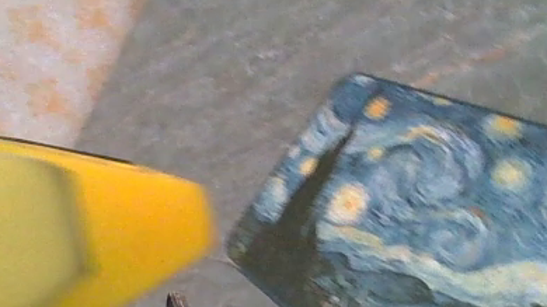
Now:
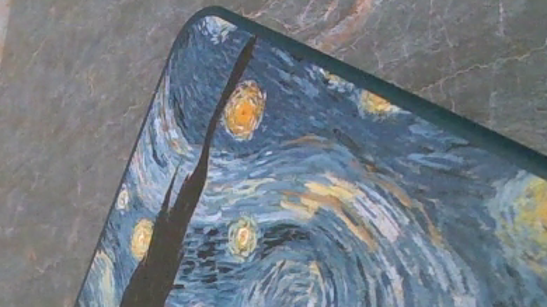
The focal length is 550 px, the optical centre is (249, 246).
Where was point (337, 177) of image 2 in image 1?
[424, 125]
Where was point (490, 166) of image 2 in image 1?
[482, 115]
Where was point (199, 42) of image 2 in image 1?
[351, 85]
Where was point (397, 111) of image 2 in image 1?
[449, 103]
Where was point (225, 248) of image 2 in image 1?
[365, 159]
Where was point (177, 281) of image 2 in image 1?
[334, 177]
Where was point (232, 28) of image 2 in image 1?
[371, 80]
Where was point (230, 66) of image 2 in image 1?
[370, 93]
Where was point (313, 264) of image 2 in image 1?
[412, 155]
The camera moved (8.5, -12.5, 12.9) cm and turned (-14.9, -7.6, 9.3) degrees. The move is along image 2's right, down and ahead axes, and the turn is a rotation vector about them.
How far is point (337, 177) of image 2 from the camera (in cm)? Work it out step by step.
Match in image 1: (424, 125)
Lens distortion: small
Corrected for the turn = (424, 125) rotated by (14.9, 7.6, -9.3) degrees = (494, -89)
Shift in y = -89 - 177 = -266 px
Pixels from centre = -89 - 246 = -335 px
Depth = (focal length * move down - pixels from centre * move ahead) / shift = (550 * (-12.5) - (-335) * 12.9) / (-266) = (-6875 - (-4321.5)) / (-266) = -2553.5 / (-266) = 9.6 cm
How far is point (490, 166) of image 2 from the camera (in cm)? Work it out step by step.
Match in image 1: (482, 115)
Lens distortion: small
Corrected for the turn = (482, 115) rotated by (14.9, 7.6, -9.3) degrees = (566, -118)
Shift in y = -118 - 166 = -284 px
Pixels from centre = -118 - 246 = -364 px
Depth = (focal length * move down - pixels from centre * move ahead) / shift = (550 * (-12.5) - (-364) * 12.9) / (-284) = (-6875 - (-4695.6)) / (-284) = -2179.4 / (-284) = 7.7 cm
